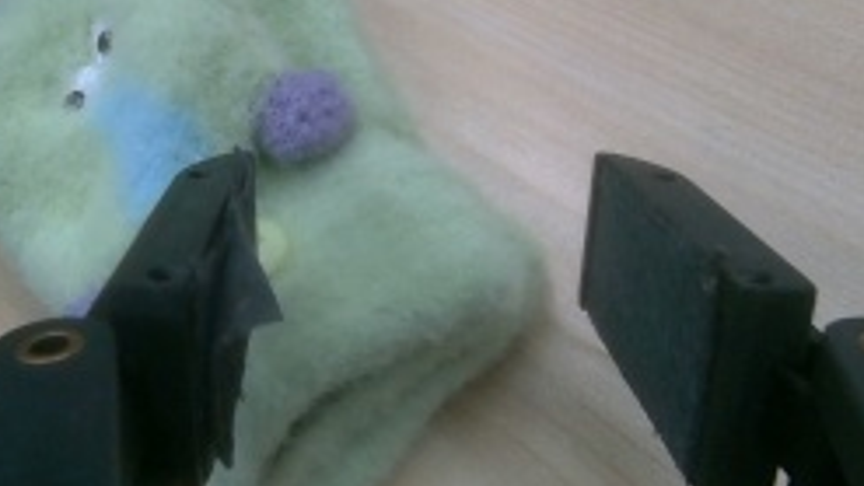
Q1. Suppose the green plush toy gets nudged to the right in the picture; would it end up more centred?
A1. Yes.

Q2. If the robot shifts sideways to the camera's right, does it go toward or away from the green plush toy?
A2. Away from.

